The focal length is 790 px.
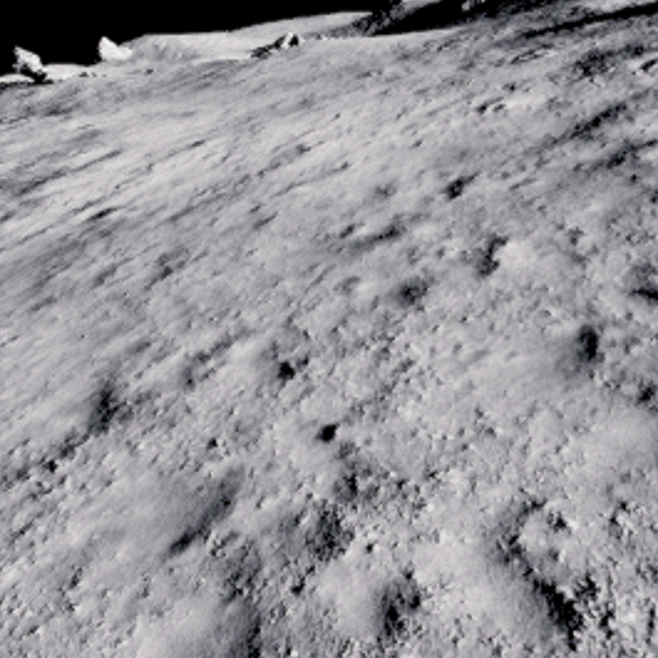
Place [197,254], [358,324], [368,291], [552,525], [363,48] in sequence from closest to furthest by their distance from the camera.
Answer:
[552,525]
[358,324]
[368,291]
[197,254]
[363,48]

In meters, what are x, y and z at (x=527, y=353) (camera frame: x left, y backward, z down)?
(-1.97, -8.99, 0.28)

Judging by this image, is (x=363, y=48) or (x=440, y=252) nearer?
(x=440, y=252)

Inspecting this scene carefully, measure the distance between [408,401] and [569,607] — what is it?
2.89 metres

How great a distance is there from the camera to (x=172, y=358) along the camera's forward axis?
9788 mm

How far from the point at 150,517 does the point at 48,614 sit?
1.32m

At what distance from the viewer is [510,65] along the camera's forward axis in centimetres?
2313

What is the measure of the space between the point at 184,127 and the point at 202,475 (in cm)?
1848

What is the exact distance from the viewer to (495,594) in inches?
239

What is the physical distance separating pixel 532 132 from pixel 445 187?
3056mm

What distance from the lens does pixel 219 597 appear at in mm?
6185

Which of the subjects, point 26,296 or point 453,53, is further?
point 453,53

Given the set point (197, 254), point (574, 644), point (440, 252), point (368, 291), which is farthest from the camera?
point (197, 254)

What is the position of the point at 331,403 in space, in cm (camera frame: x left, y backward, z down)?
(3, -851, 79)

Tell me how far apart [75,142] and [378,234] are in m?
15.3

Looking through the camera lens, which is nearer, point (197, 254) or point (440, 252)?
point (440, 252)

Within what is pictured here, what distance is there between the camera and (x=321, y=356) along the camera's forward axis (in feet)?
30.9

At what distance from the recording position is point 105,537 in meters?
6.90

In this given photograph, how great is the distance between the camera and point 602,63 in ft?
68.5

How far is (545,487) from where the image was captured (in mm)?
7068

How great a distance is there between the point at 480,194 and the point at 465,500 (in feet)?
24.7

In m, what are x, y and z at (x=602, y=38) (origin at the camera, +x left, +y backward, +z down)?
(-7.22, -24.62, -8.04)

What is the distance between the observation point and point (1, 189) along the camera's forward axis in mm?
19213
